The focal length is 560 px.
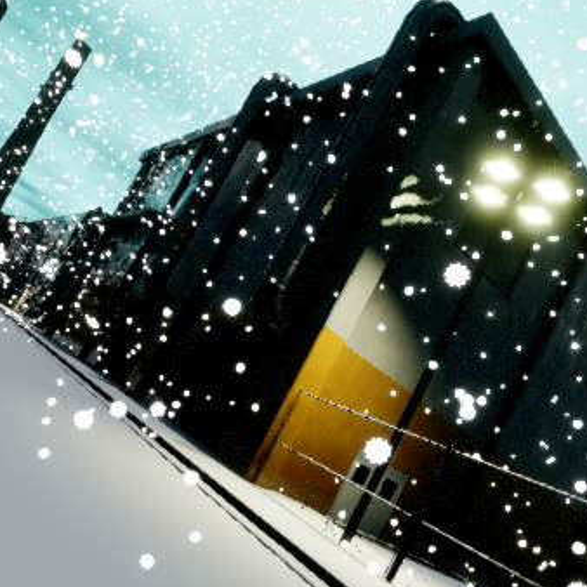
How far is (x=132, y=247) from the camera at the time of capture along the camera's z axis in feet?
120

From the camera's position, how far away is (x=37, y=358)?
21.8m

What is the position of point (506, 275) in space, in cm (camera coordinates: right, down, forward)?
(812, -59, 2151)

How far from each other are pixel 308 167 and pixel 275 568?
18.3 meters

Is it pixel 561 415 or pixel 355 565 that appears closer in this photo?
pixel 355 565

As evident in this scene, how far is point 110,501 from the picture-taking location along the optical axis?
7.14m

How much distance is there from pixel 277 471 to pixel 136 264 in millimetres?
20831

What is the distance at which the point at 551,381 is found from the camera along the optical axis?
935 inches

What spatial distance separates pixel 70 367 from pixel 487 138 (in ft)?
61.8

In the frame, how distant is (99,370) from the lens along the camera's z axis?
3025cm

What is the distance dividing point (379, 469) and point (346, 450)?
5.25 metres

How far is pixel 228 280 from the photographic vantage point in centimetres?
2366

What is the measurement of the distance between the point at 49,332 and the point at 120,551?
38.1m

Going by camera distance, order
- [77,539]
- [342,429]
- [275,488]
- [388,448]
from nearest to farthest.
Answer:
[388,448]
[77,539]
[275,488]
[342,429]

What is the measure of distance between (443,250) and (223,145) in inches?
488

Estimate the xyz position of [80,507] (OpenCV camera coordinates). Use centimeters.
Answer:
(-248, 251, 620)

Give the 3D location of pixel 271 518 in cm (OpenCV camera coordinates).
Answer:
(-44, 462, 1085)

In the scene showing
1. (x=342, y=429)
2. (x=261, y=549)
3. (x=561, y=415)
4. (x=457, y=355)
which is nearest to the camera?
(x=261, y=549)

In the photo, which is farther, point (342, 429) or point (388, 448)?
point (342, 429)

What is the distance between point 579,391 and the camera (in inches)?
987

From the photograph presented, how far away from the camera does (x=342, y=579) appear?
326 inches

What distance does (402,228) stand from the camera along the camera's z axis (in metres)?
17.5

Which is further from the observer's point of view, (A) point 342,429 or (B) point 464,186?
(B) point 464,186
